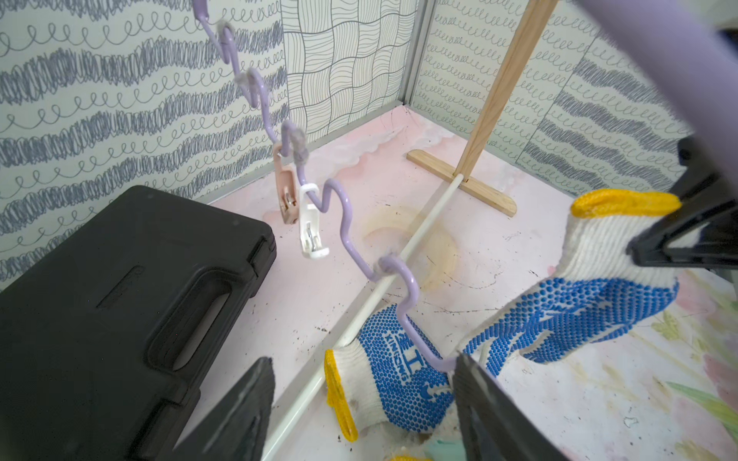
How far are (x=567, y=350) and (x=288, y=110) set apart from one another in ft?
1.585

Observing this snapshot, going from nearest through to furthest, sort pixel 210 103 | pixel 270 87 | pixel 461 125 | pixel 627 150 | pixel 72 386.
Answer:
pixel 72 386 → pixel 210 103 → pixel 270 87 → pixel 627 150 → pixel 461 125

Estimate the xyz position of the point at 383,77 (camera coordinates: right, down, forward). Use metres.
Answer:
(0.048, -0.334, 0.628)

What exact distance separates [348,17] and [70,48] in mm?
379

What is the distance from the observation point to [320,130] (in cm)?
55.2

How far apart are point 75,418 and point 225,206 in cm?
26.2

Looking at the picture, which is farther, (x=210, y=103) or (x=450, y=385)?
(x=210, y=103)

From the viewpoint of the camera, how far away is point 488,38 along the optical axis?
557 mm

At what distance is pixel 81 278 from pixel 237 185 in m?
0.226

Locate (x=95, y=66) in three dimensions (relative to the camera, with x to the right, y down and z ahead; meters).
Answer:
(-0.263, -0.144, 0.253)

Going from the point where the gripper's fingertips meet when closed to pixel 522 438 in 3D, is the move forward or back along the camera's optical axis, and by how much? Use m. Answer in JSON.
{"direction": "back", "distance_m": 0.035}

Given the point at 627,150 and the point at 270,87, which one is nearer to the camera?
the point at 270,87

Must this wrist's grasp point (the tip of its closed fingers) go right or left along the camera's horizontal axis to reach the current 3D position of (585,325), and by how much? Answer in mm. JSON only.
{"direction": "right", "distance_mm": 164}

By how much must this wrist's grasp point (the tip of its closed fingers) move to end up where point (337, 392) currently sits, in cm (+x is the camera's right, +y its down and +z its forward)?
(-2.4, 9.4, 14.2)

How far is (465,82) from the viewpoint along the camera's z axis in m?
0.631

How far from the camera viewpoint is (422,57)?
0.664 metres

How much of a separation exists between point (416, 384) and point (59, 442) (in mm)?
268

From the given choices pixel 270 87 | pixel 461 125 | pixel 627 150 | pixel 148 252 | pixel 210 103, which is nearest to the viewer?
pixel 148 252

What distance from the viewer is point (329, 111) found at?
54.5 cm

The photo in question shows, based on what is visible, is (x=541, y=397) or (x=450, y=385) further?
(x=541, y=397)

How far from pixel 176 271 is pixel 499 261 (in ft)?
1.379

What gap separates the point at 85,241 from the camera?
0.260 meters

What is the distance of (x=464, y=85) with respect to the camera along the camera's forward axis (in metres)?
0.635

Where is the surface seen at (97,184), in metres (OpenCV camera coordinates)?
(-0.313, -0.044, 0.304)

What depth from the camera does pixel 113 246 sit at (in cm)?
26.1

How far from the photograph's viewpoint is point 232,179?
0.447m

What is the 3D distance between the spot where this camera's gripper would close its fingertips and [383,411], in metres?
0.193
